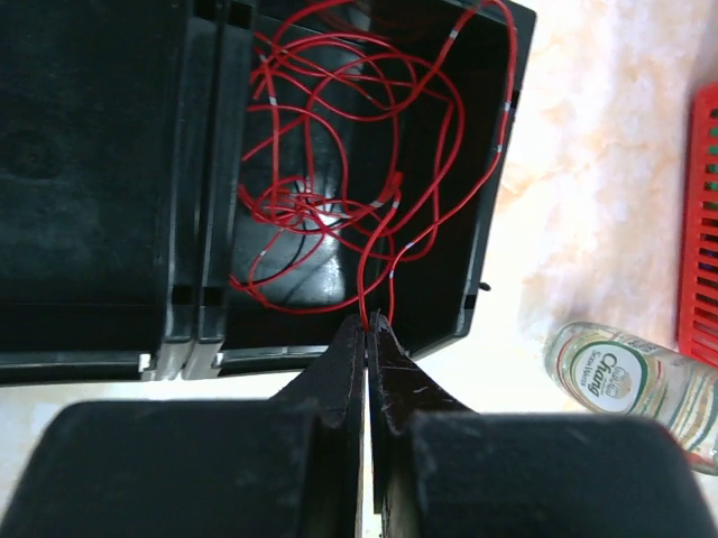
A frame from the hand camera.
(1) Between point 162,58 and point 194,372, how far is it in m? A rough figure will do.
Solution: 0.14
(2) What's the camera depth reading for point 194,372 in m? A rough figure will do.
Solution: 0.18
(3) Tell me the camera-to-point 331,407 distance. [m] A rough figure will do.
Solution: 0.07
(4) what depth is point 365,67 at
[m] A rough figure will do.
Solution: 0.23
